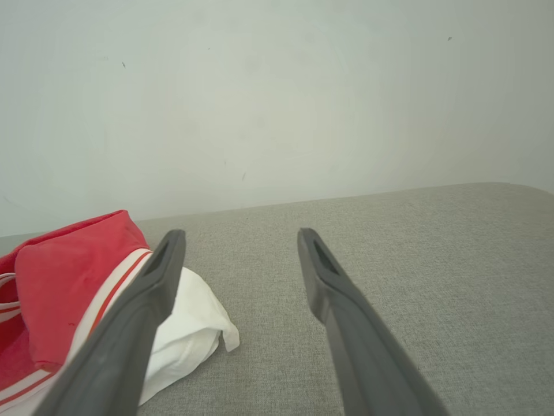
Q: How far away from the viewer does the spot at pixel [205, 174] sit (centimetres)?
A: 57 centimetres
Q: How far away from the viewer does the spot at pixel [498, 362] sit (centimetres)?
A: 19 centimetres
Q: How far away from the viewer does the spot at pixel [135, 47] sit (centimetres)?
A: 47 centimetres
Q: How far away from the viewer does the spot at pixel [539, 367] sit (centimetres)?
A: 18 centimetres
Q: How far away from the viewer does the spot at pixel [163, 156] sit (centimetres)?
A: 55 centimetres
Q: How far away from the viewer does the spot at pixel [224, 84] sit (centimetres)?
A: 50 centimetres
